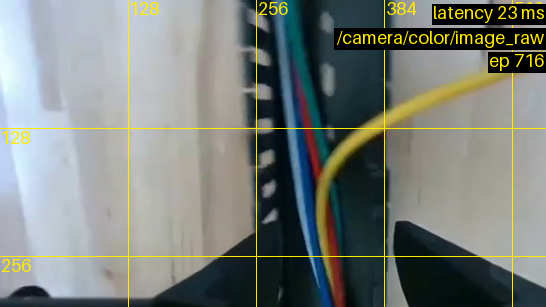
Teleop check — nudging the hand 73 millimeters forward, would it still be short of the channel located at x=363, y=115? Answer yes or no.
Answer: no
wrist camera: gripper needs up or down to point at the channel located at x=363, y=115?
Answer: up
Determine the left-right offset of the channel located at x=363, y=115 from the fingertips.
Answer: 18 millimeters right
